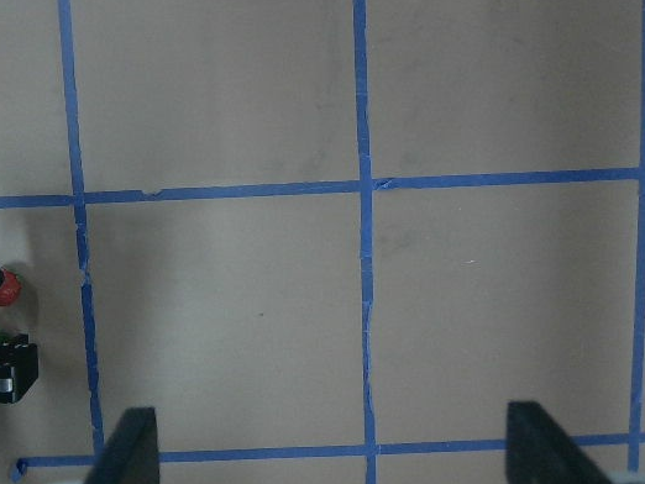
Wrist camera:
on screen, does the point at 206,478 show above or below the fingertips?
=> below
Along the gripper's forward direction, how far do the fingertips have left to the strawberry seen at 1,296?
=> approx. 30.1 cm
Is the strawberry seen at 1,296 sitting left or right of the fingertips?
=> left
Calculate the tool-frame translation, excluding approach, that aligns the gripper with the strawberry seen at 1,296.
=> left: 24.6 cm; down: 4.3 cm
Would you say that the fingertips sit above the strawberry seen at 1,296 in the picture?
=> no
